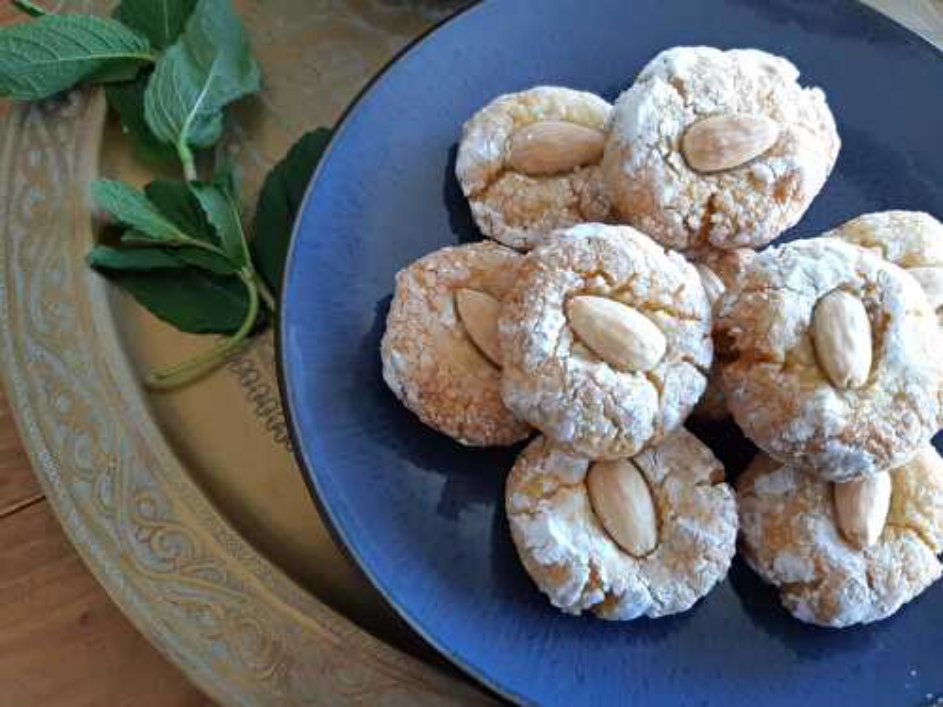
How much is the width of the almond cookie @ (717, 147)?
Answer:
47mm
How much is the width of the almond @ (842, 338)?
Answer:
12mm
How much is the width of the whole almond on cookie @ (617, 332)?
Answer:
13mm
